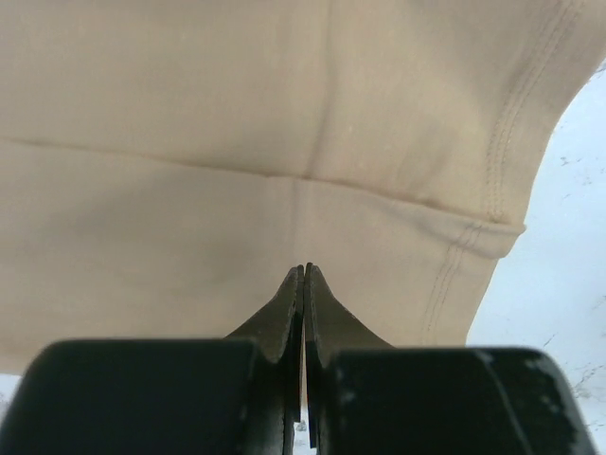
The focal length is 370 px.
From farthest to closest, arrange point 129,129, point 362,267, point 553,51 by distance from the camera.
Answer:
1. point 362,267
2. point 129,129
3. point 553,51

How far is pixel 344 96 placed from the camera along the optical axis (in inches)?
5.89

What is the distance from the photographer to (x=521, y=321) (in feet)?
0.640

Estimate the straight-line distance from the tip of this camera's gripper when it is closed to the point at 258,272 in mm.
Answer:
46

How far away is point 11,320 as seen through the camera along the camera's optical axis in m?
0.209

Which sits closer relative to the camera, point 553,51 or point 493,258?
point 553,51

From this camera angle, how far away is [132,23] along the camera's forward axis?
142mm

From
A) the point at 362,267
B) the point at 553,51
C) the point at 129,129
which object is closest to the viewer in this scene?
the point at 553,51

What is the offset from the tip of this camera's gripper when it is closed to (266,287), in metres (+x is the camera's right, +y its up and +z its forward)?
(-0.020, -0.012, 0.043)

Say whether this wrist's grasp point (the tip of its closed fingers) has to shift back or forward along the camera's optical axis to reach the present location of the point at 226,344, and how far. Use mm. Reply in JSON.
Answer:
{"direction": "back", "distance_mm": 115}

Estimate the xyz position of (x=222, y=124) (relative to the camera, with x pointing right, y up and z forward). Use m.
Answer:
(-0.037, 0.044, 0.157)

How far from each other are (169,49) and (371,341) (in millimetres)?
135

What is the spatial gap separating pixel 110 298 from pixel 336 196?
0.134m

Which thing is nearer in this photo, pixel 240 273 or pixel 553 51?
pixel 553 51

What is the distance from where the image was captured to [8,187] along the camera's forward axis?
6.84 inches

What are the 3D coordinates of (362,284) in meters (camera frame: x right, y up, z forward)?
(0.027, -0.028, 0.189)

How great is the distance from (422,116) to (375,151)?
23 millimetres

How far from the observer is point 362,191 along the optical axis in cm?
16.8

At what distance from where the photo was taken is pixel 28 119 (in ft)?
0.527

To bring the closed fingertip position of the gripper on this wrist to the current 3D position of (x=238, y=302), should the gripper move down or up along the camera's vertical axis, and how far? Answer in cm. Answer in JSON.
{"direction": "down", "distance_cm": 2.1}

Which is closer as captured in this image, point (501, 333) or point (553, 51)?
point (553, 51)

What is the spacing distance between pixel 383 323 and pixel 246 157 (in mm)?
111

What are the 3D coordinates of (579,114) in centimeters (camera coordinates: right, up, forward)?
(11.1, 4.7, 15.1)

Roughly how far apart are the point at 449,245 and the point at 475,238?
0.041 ft

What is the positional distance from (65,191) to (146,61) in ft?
0.245

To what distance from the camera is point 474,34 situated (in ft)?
0.454

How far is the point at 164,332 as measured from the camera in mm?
208
